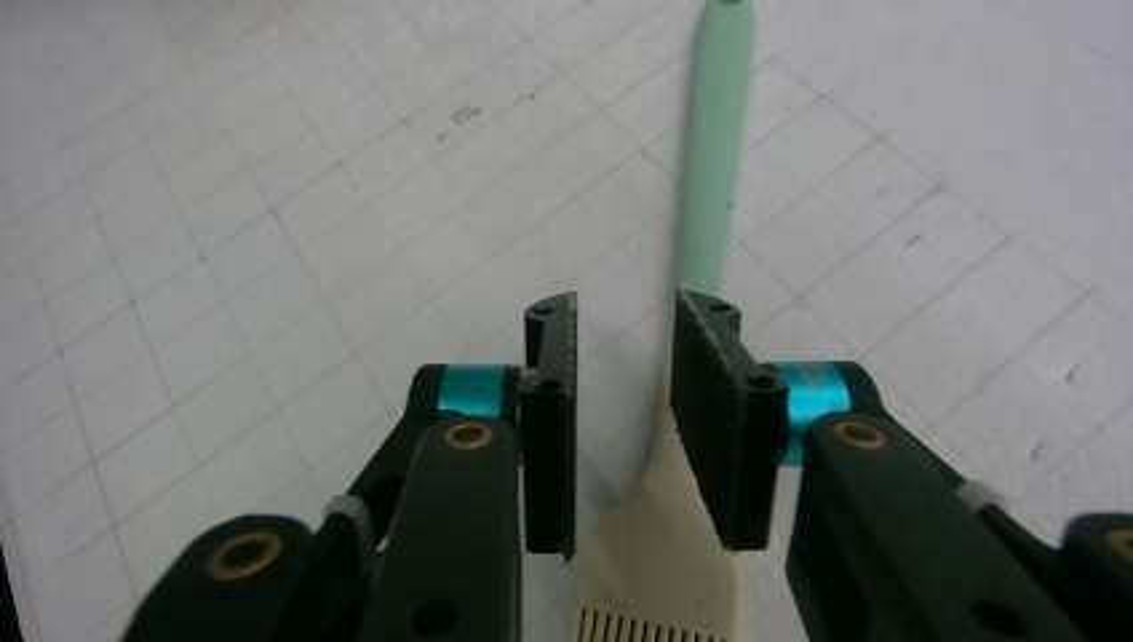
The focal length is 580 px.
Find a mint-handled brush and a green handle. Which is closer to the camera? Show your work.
Mint-handled brush: pixel (658, 573), depth ≈ 11.7 cm
Green handle: pixel (722, 57), depth ≈ 16.8 cm
Compare the depths: 11.7 < 16.8
Answer: mint-handled brush
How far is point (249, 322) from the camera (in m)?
0.16
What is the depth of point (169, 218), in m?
0.18
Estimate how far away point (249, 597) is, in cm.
5.0
